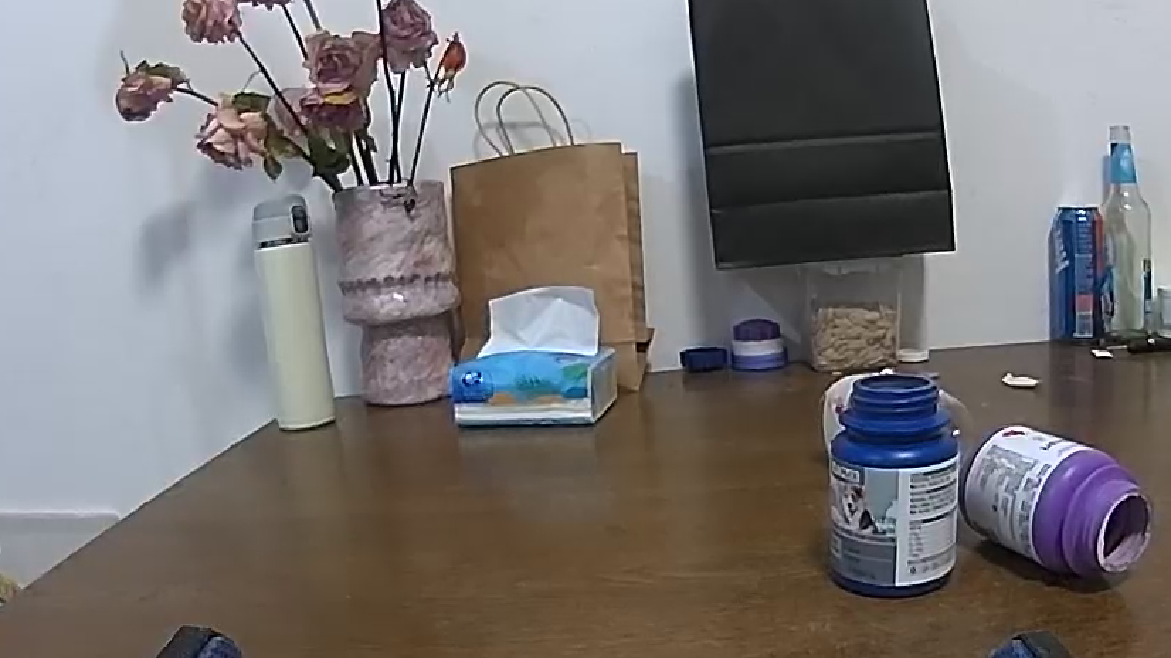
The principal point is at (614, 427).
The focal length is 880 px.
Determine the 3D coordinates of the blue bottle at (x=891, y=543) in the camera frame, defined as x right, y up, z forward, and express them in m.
[0.127, -0.075, 0.384]
